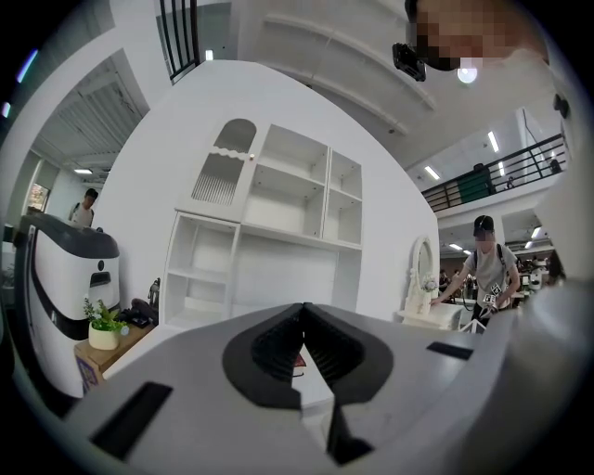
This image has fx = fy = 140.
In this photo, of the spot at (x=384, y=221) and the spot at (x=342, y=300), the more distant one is the spot at (x=384, y=221).
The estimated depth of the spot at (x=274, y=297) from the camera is 85.0 cm.
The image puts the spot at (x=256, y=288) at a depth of 82.4 cm.
